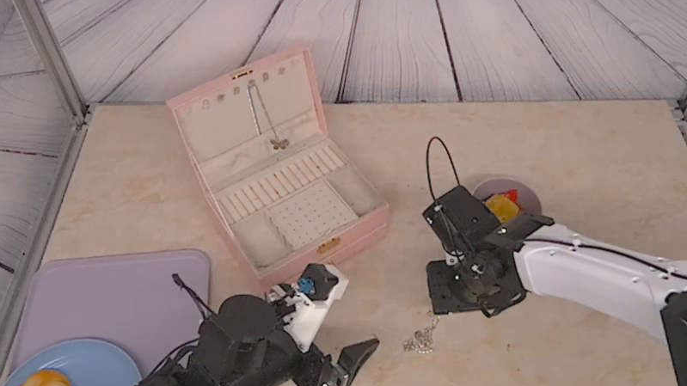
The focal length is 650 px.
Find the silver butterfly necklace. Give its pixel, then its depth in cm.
(253, 88), 97.8 cm
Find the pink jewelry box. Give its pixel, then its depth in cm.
(281, 196), 101.8 cm
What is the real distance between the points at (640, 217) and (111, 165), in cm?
91.4
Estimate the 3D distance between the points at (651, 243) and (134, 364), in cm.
80.5
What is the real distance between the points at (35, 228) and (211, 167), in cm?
36.4
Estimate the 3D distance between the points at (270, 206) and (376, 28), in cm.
37.2
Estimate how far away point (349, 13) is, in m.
1.117
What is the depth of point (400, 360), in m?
0.913
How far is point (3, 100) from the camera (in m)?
1.040
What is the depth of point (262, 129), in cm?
102.3
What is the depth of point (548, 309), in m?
0.965
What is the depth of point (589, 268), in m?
0.586
